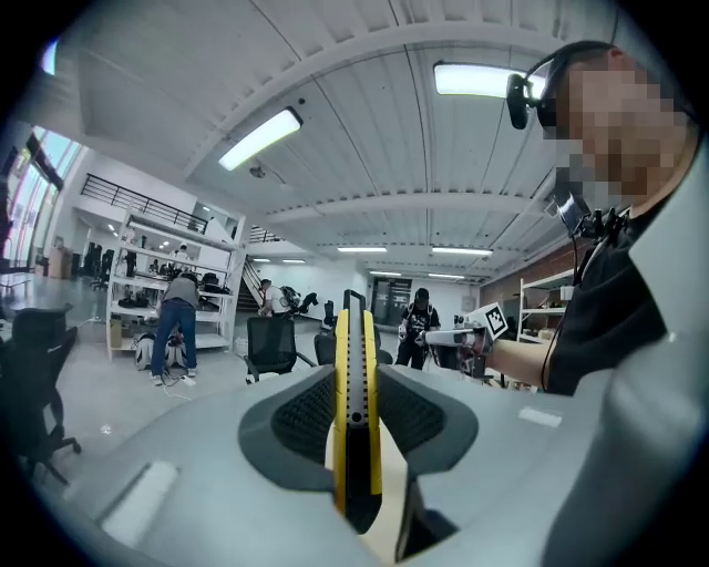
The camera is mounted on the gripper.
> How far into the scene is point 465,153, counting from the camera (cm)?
129.9 cm
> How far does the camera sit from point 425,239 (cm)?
368.1 cm
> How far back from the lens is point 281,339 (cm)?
154.6 cm
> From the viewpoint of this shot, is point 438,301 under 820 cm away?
yep
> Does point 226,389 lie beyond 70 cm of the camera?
yep
